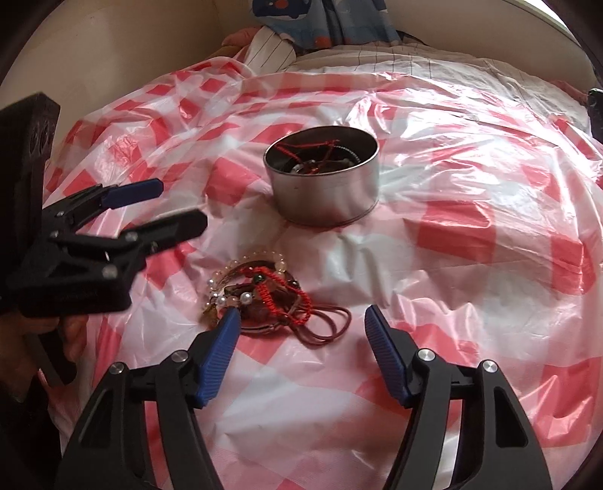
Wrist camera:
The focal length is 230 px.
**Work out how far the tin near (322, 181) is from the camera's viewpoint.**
Roughly 15.1 cm

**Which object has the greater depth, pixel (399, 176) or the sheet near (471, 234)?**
Pixel (399, 176)

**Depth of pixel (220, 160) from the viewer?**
Roughly 23.1 cm

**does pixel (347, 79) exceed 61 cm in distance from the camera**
Nope

